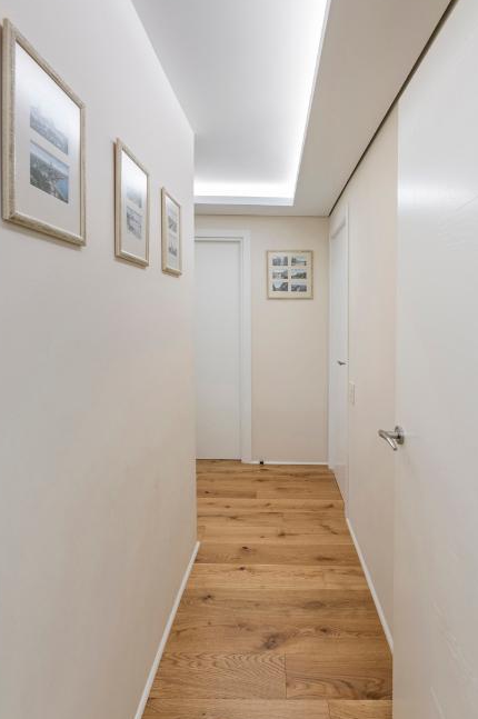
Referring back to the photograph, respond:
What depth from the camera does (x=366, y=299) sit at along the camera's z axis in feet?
6.61

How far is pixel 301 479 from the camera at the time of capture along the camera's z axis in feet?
10.5

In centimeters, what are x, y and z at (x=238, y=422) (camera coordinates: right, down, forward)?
(0, 57, 356)

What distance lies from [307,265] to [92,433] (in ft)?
8.82

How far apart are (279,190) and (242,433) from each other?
2107 millimetres

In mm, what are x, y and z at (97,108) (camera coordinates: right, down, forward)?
(-359, -639, 960)

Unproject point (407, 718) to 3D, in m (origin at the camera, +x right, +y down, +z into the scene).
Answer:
(0.44, 0.93, 1.05)

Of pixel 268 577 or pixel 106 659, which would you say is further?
pixel 268 577

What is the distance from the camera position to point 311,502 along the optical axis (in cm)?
280

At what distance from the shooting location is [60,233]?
0.79 metres

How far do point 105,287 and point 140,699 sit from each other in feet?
4.44

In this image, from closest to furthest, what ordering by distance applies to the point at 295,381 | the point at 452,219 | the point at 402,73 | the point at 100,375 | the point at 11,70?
the point at 11,70, the point at 452,219, the point at 100,375, the point at 402,73, the point at 295,381

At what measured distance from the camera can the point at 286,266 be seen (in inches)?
130

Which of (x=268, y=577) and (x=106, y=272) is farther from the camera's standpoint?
(x=268, y=577)

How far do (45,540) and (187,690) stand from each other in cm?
106

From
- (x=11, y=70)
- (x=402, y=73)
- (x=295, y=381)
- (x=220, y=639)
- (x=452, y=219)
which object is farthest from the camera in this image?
(x=295, y=381)

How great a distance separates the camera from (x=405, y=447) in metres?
1.07

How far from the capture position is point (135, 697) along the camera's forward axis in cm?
130

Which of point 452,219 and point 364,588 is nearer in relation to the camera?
point 452,219

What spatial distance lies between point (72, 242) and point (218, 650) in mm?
1624

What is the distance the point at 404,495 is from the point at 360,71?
137cm

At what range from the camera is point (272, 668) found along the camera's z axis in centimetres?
152

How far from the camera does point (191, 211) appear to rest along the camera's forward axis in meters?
2.06
